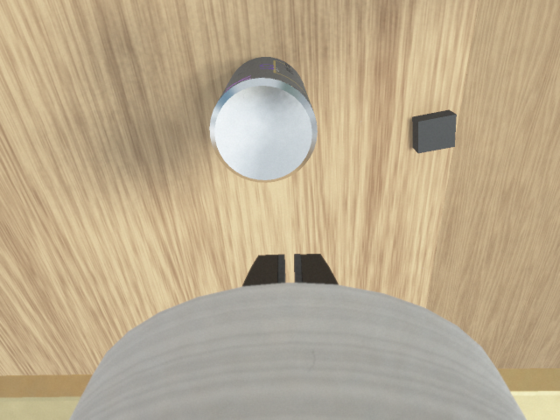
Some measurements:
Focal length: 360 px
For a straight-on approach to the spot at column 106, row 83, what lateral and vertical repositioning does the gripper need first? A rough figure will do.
left: 7 inches, up: 1 inch
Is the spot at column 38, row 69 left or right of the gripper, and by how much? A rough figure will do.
left: 9 inches
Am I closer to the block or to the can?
the can
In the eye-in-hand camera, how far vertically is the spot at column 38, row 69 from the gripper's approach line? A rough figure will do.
up: 1 inch
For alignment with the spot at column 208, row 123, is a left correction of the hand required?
yes
